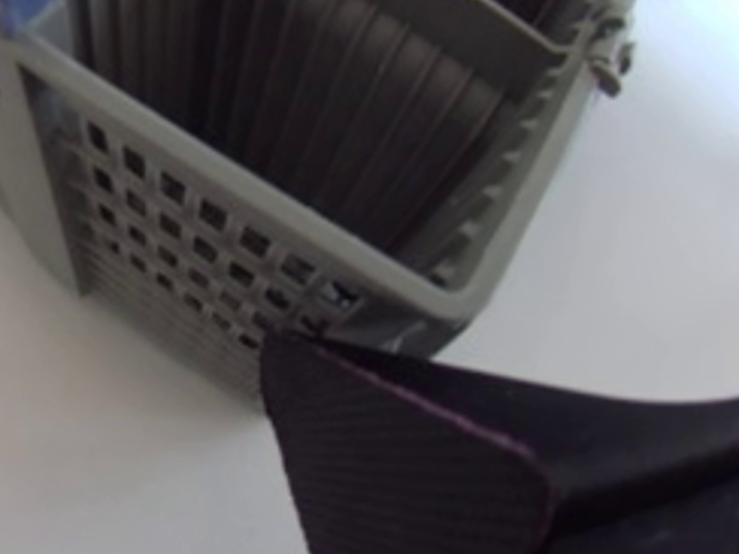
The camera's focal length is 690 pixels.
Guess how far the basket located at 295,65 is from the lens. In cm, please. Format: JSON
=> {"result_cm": 13.8}
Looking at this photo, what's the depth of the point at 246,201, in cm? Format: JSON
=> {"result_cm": 7.5}
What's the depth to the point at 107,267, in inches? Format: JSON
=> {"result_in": 5.5}
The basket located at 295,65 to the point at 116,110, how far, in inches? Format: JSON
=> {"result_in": 2.6}
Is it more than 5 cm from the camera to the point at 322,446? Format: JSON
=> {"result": true}
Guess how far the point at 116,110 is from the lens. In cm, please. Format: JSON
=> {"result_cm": 7.9}
